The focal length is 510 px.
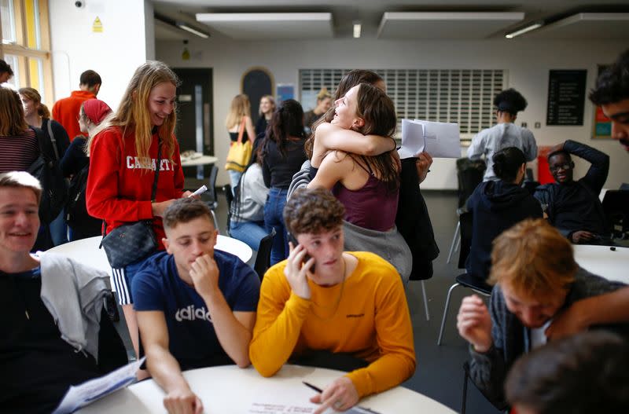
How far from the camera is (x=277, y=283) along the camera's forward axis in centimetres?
158

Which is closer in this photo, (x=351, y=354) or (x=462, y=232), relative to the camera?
(x=351, y=354)

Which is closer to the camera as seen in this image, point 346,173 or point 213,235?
point 213,235

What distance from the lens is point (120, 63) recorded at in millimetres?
6453

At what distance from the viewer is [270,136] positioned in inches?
148

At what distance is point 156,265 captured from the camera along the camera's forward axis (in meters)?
1.68

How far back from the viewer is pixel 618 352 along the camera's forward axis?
70cm

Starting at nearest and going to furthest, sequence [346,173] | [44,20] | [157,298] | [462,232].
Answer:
1. [157,298]
2. [346,173]
3. [462,232]
4. [44,20]

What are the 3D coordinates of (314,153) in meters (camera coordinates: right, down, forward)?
(0.00, -0.23, 2.26)

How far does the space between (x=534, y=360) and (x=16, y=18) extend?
696 cm

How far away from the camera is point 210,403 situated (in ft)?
4.46

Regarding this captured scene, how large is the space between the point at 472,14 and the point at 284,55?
3.70 m

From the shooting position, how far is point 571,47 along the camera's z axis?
9.23 metres

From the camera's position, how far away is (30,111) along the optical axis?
390 cm

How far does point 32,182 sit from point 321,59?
8429 millimetres

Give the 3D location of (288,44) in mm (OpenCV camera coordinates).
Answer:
(-487, -3008, 9516)

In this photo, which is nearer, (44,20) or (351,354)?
(351,354)

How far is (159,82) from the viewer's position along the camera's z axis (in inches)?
84.7

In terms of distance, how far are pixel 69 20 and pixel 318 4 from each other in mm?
3230

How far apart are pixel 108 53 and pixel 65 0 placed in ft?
2.67

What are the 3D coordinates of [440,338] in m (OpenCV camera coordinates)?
(0.83, 0.86, 3.38)

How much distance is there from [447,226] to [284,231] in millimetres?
3994

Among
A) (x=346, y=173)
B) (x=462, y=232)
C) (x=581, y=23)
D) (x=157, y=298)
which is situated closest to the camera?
(x=157, y=298)
